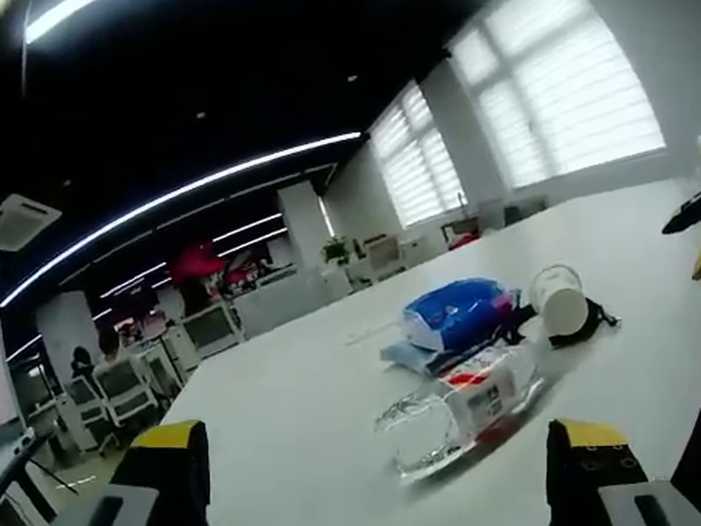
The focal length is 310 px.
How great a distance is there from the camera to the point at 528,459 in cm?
16.8

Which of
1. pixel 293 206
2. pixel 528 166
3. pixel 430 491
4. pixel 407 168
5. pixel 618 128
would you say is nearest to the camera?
pixel 430 491

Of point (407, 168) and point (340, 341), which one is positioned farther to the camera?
point (407, 168)

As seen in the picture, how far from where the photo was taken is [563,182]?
2025mm

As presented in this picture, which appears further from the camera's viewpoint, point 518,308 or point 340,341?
point 340,341

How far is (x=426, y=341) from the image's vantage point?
1.286 ft

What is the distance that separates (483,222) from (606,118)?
149.5cm

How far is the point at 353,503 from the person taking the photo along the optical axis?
7.98 inches

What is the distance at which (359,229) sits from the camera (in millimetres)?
5896

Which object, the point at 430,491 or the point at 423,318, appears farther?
the point at 423,318

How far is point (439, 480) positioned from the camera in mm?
194

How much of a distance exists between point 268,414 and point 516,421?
1.249ft

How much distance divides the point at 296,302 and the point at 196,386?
0.912 meters

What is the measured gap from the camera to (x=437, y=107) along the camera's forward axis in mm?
3101

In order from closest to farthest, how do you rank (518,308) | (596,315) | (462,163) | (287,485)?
(287,485) → (596,315) → (518,308) → (462,163)

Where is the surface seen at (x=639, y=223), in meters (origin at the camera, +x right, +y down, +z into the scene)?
(0.768, -0.126, 0.552)

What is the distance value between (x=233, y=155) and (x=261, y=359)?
3.982 meters

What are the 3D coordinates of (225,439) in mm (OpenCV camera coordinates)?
(-210, 275, 407)

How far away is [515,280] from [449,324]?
321 millimetres

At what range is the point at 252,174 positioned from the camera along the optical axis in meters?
4.886

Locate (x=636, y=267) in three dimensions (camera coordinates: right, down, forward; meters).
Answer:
(0.478, -0.003, 0.353)

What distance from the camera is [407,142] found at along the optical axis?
3.899m

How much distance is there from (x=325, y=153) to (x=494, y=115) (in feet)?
10.816
